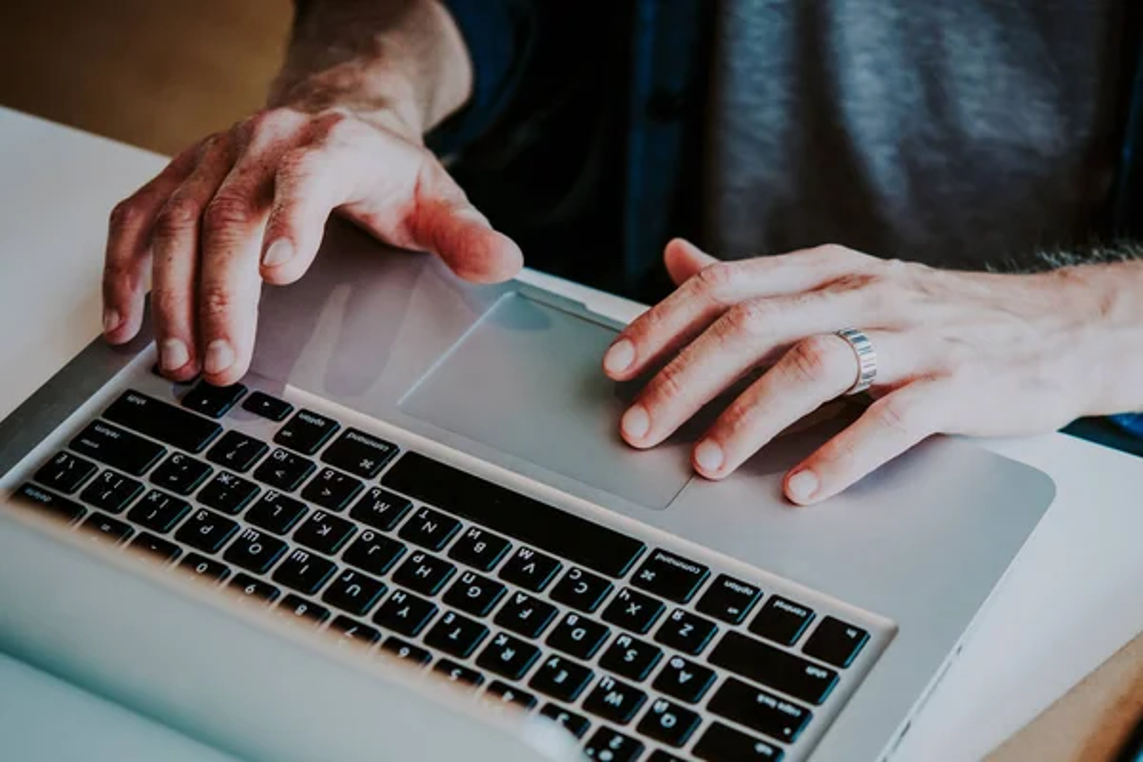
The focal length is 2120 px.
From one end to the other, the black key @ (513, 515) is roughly 88 mm.
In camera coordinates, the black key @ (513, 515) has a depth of 715 mm.
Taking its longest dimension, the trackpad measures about 96 mm.
